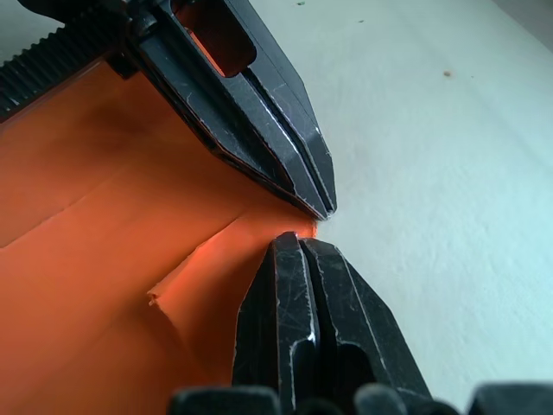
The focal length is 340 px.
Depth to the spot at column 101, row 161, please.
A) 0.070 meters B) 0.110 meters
B
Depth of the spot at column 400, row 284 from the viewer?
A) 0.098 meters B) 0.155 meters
A
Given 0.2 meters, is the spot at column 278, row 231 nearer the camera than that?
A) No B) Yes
B
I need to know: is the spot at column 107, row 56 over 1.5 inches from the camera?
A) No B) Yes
B
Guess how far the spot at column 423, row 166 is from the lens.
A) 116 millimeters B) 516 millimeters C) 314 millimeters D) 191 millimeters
A
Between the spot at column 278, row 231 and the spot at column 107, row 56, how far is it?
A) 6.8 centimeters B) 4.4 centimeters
A
